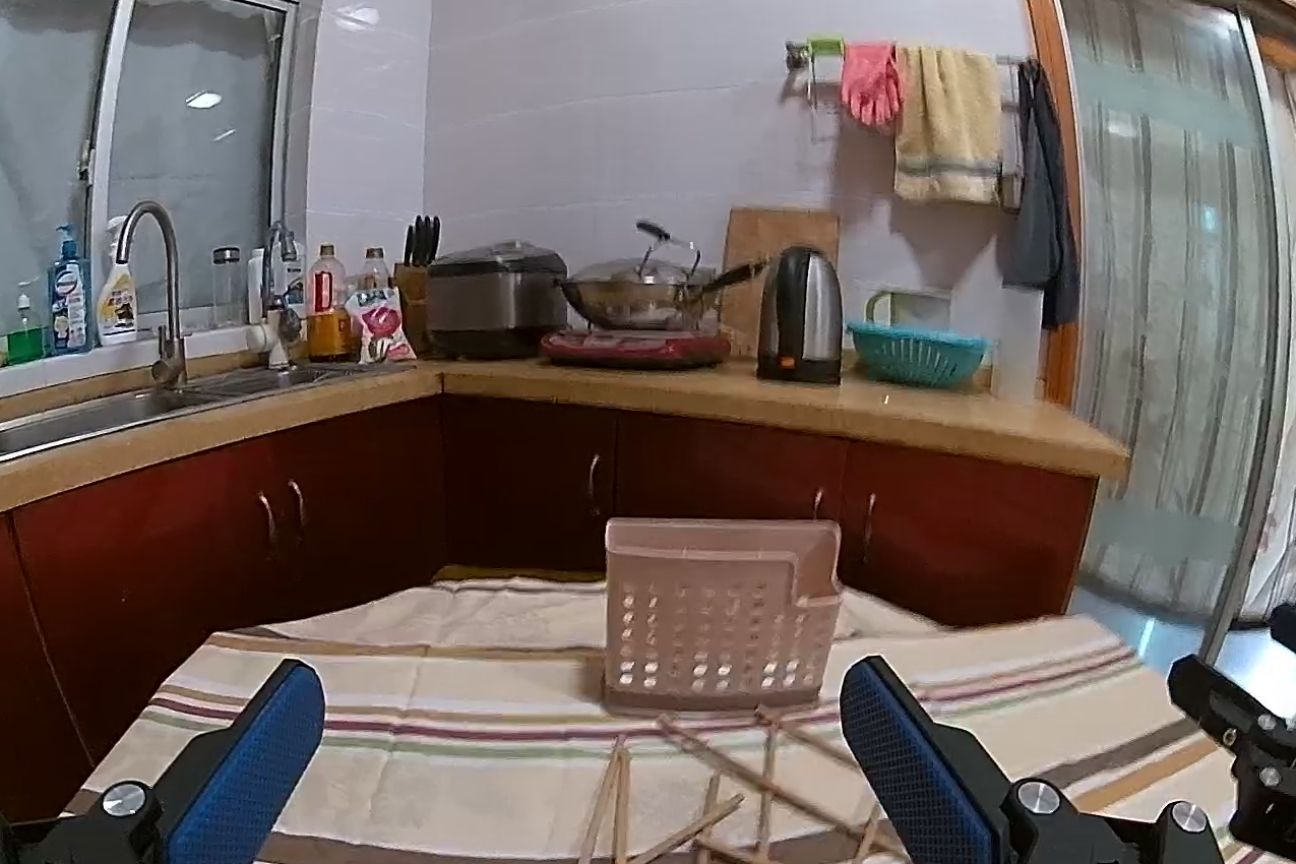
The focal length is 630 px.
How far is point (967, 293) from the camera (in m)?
1.12
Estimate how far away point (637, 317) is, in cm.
113.2
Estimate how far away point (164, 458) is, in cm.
64.9
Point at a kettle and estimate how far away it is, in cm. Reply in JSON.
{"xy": [800, 318], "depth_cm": 93.6}
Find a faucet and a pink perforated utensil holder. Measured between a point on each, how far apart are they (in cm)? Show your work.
Faucet: pixel (174, 364), depth ~ 102.1 cm
Pink perforated utensil holder: pixel (722, 616), depth ~ 44.3 cm
Gap in the image plane ~ 96.4 cm
Depth gap = 102.1 - 44.3 = 57.8 cm
Total distance = sqrt(gap in the image plane**2 + depth gap**2) = sqrt(96.4**2 + 57.8**2) = 112.4 cm
